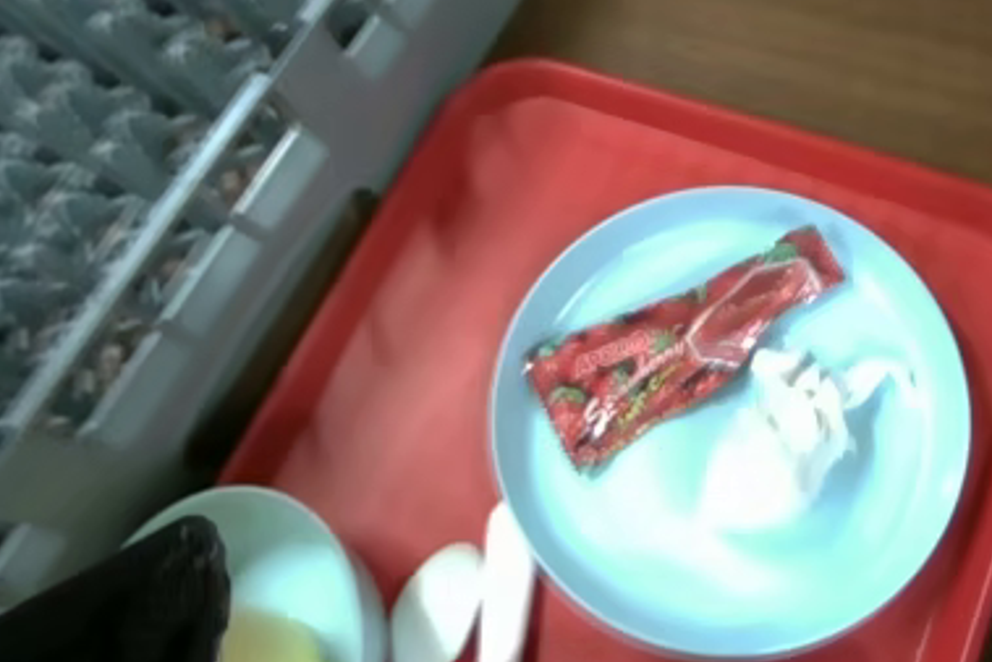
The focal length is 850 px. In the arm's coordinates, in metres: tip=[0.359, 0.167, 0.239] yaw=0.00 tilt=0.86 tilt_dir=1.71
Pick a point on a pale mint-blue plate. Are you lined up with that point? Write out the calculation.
Pale mint-blue plate: pixel (718, 595)
Spot straight below the gripper: (722, 611)
Gap right in the image ≈ -0.001 m
Gap up in the image ≈ 0.006 m
Image right, in the arm's axes = (cos(yaw), sin(yaw)) = (cos(0.00), sin(0.00)) = (1.000, 0.000)
Image up, in the arm's axes = (-sin(yaw), cos(yaw)) = (0.000, 1.000)
Move = gap right · image right + gap up · image up = -0.001 · (1.000, 0.000) + 0.006 · (0.000, 1.000) = (-0.001, 0.006) m
Target = tip + move = (0.359, 0.167) + (-0.001, 0.006) = (0.358, 0.173) m
Distance to move = √((-0.001)² + 0.006²) = 0.006 m
Lined up (within 0.02 m)? 0.006 < 0.02, so yes
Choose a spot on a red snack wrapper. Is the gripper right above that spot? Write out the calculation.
Red snack wrapper: pixel (637, 367)
Spot straight below the gripper: (722, 611)
Gap right in the image ≈ -0.031 m
Gap up in the image ≈ 0.094 m
Image right, in the arm's axes = (cos(yaw), sin(yaw)) = (cos(0.00), sin(0.00)) = (1.000, 0.000)
Image up, in the arm's axes = (-sin(yaw), cos(yaw)) = (0.000, 1.000)
Move = gap right · image right + gap up · image up = -0.031 · (1.000, 0.000) + 0.094 · (0.000, 1.000) = (-0.031, 0.094) m
Target = tip + move = (0.359, 0.167) + (-0.031, 0.094) = (0.328, 0.261) m
Distance to move = √((-0.031)² + 0.094²) = 0.099 m
Lined up (within 0.02 m)? 0.099 ≥ 0.02, so no
